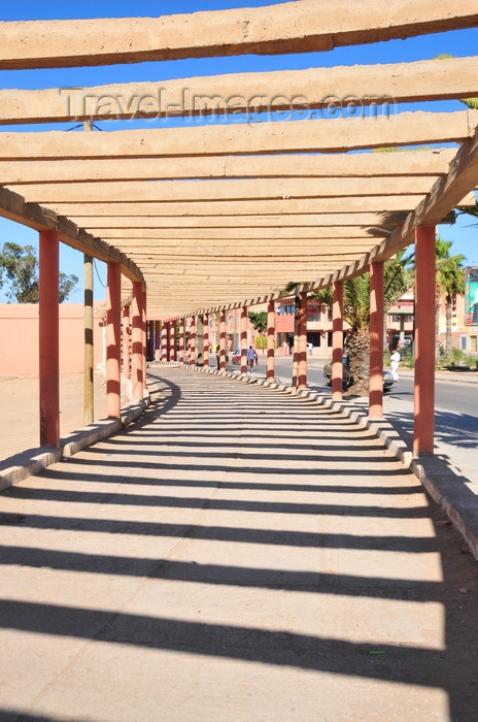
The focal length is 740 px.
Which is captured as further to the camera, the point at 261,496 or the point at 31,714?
the point at 261,496

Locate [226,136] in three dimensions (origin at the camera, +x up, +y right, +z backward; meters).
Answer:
(1.79, -0.10, -5.89)

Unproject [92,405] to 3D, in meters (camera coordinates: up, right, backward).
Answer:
(-0.72, -2.36, -11.84)

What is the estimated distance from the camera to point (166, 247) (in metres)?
11.8

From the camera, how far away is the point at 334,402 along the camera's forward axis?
52.9ft

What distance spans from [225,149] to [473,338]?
76.0 meters

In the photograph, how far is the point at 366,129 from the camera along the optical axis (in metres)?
5.74

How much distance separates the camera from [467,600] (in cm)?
410

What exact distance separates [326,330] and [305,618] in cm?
6930

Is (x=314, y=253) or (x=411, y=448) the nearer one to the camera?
(x=411, y=448)

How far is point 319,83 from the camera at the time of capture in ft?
16.6

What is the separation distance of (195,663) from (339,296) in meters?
14.3

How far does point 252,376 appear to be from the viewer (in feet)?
101

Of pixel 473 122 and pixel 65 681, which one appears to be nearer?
pixel 65 681

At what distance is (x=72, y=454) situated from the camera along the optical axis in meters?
9.18

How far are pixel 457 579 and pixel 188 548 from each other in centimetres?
181

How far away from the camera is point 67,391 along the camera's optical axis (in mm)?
26375

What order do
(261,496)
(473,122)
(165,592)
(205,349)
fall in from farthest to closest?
(205,349), (261,496), (473,122), (165,592)

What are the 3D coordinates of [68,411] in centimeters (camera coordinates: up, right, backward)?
(-125, -426, -1841)

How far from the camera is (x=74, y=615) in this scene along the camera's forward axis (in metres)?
3.83

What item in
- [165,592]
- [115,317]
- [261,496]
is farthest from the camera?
[115,317]

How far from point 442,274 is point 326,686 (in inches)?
1656

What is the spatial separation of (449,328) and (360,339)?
26.0 m
